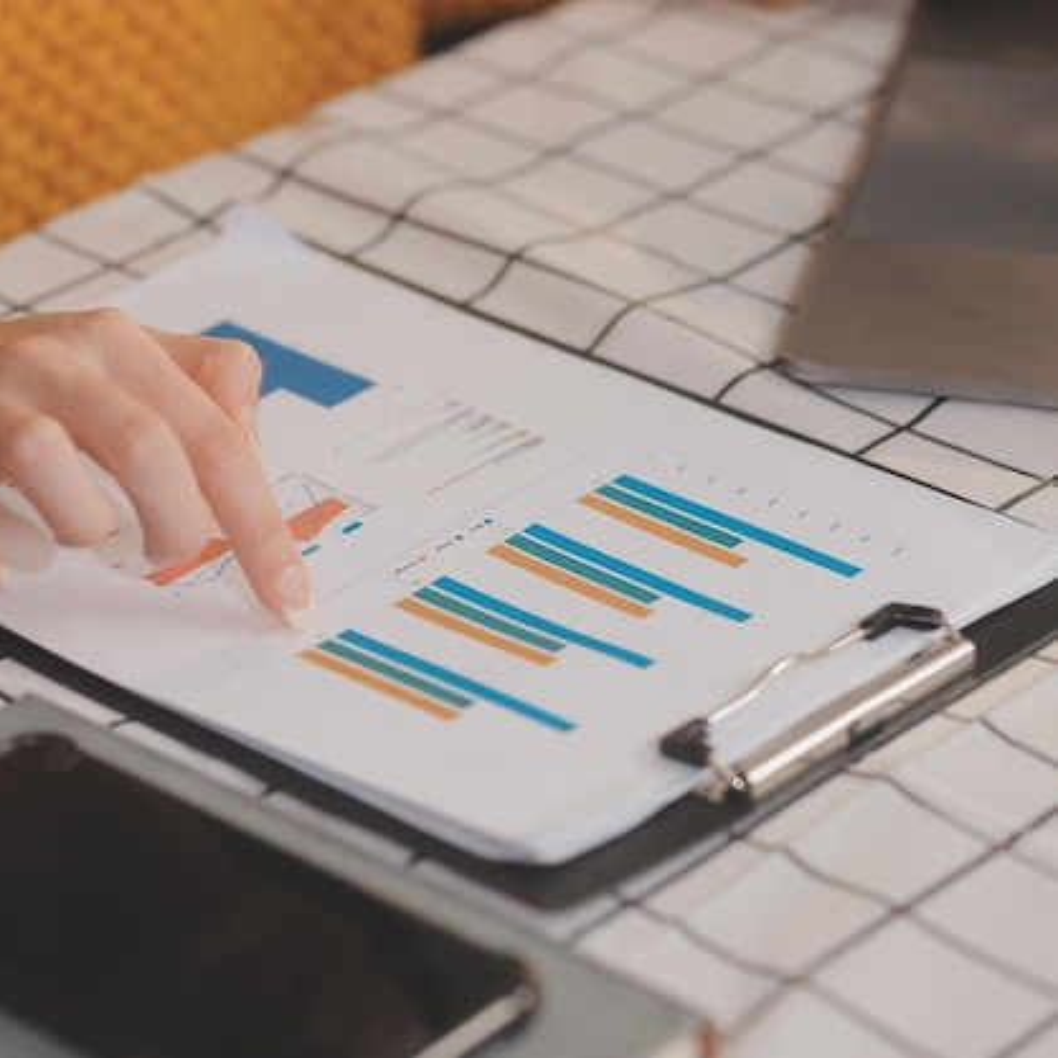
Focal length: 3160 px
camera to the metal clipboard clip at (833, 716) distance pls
Approximately 90.1 cm.

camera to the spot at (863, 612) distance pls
Approximately 94.0 cm.

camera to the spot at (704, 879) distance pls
Approximately 86.9 cm.

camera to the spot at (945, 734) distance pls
Approximately 91.3 cm.

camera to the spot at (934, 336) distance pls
Approximately 108.3 cm.

